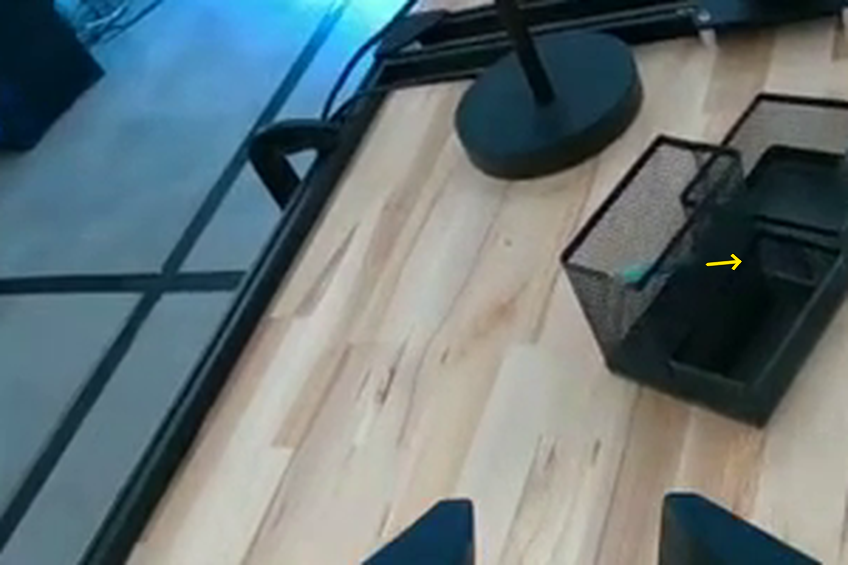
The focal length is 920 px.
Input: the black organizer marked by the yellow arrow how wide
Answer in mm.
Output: 148
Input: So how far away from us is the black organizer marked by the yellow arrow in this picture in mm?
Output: 558
